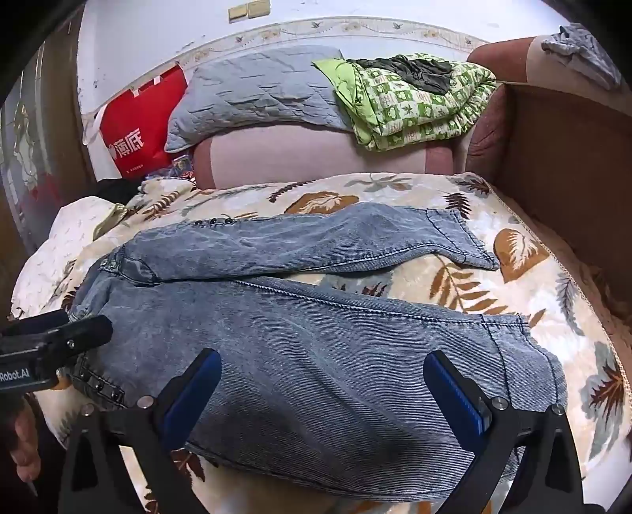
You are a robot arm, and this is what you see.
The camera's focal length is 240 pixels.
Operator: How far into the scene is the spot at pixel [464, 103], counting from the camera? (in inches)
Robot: 16.8 inches
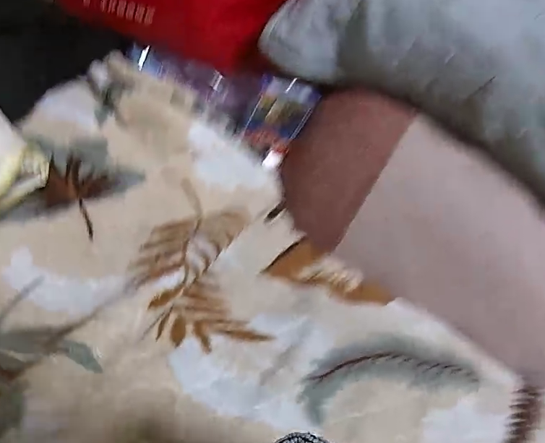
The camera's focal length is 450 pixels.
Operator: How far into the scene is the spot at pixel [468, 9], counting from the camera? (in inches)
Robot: 14.6 inches
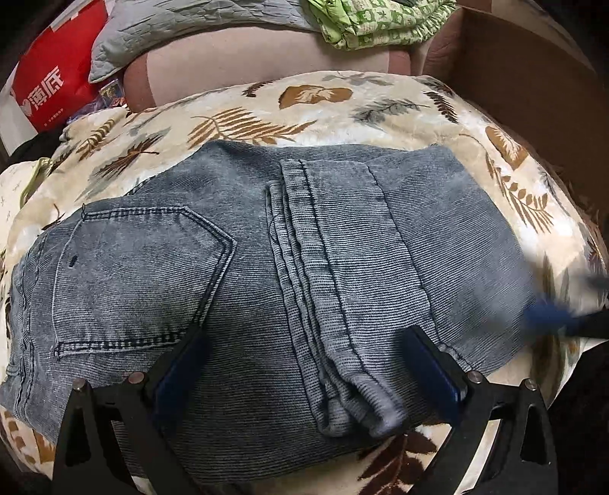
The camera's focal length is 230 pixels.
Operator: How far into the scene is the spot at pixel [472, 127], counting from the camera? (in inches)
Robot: 11.4 inches
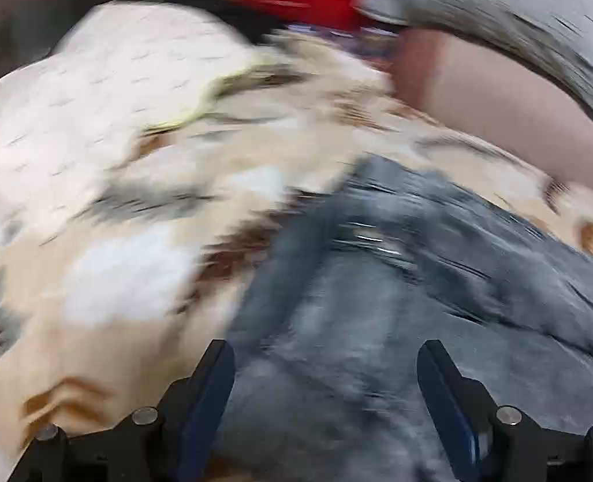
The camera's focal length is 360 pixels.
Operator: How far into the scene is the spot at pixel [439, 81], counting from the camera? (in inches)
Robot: 22.9 inches
